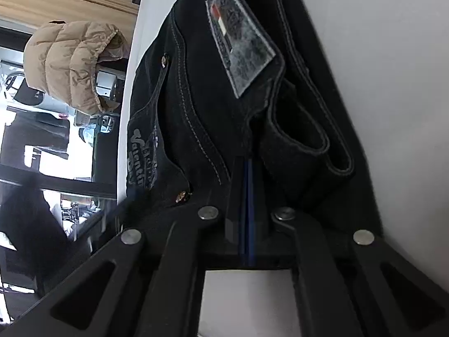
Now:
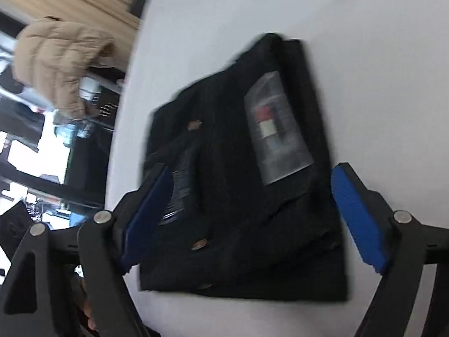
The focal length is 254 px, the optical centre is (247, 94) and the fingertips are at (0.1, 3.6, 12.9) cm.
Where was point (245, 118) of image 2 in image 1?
[209, 28]
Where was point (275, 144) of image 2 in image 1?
[230, 45]
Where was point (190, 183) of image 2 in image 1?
[158, 128]
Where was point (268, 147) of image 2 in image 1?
[227, 52]
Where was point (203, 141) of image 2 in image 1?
[169, 72]
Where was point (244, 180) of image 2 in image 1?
[219, 104]
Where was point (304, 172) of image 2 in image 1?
[268, 70]
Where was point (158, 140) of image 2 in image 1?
[142, 95]
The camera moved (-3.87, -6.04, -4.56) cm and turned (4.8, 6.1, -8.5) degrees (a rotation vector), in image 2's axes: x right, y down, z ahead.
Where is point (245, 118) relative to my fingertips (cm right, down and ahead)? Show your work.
In image 1: (209, 28)
Lens distortion: small
Without the rotation = (209, 28) rotated by (-4.8, -6.1, 8.5) degrees = (191, 42)
Disparity in y = 42 - 118 = -76 px
Pixels from centre = 42 - 94 = -52 px
Depth = (focal length * move down - pixels from centre * move ahead) / disparity = (254 * (-6.04) - (-52) * (-4.56)) / (-76) = (-1534.16 - 237.12) / (-76) = -1771.28 / (-76) = 23.3 cm
Right of the camera = (x - centre x) * depth / focal length = (245 - 247) * 23.3 / 254 = -0.2 cm
Down from the camera = (y - centre y) * depth / focal length = (118 - 94) * 23.3 / 254 = 2.2 cm
From the fingertips = (right, down, depth) - fingertips = (-0.2, 2.2, 23.3) - (0.1, 3.6, 12.9) = (-0.3, -1.4, 10.4) cm
Would closing now pinch that exact spot? no
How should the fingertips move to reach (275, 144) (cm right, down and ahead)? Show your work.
In image 1: (230, 45)
Lens distortion: small
Without the rotation = (230, 45) rotated by (-4.8, -6.1, 8.5) degrees = (209, 62)
Disparity in y = 62 - 144 = -82 px
Pixels from centre = 62 - 94 = -32 px
Depth = (focal length * move down - pixels from centre * move ahead) / disparity = (254 * (-6.04) - (-32) * (-4.56)) / (-82) = (-1534.16 - 145.92) / (-82) = -1680.08 / (-82) = 20.5 cm
Right of the camera: about 2.3 cm
Down from the camera: about 4.2 cm
From the fingertips = (right, down, depth) - fingertips = (2.3, 4.2, 20.5) - (0.1, 3.6, 12.9) = (2.2, 0.6, 7.6) cm
Would closing now pinch that exact spot? no
